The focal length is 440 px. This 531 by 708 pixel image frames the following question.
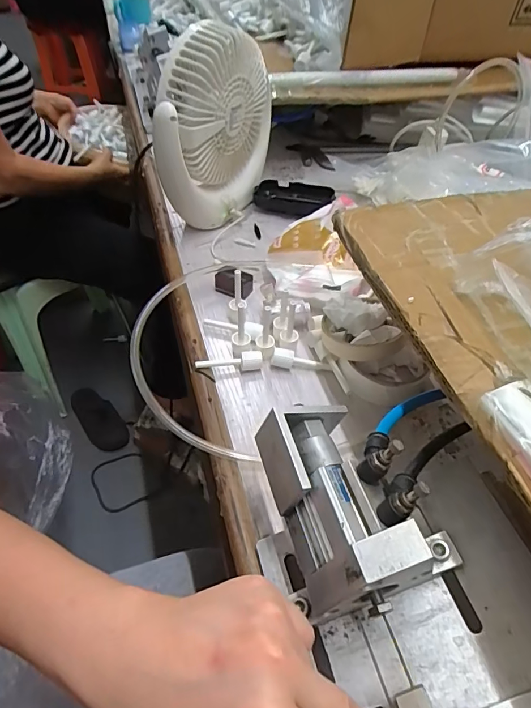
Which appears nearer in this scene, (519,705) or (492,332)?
(519,705)

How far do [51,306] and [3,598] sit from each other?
1.36 meters

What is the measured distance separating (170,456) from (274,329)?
0.76 metres

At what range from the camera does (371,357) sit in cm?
40.4

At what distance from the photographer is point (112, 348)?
4.526 ft

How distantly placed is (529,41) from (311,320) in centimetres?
67.4

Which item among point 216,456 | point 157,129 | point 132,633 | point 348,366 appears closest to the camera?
point 132,633

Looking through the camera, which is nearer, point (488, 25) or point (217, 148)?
point (217, 148)

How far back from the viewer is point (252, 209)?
626mm

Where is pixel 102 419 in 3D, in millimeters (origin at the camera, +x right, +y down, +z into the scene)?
(-449, 180, 1203)

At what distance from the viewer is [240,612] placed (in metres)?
0.19

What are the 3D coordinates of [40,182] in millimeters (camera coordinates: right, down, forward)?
(-393, -300, 764)

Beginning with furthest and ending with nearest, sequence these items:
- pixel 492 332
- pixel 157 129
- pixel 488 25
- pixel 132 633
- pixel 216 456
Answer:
pixel 488 25 → pixel 157 129 → pixel 216 456 → pixel 492 332 → pixel 132 633

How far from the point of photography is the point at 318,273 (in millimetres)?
474

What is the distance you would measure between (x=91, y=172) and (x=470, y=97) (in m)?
0.71

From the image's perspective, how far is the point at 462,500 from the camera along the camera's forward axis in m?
0.28

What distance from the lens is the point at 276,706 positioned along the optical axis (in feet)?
0.53

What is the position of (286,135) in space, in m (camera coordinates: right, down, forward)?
(0.037, -0.379, 0.761)

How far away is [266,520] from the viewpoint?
335 millimetres

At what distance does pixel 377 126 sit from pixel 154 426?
841mm

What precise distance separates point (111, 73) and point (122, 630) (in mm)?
2484

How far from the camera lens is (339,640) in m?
0.26
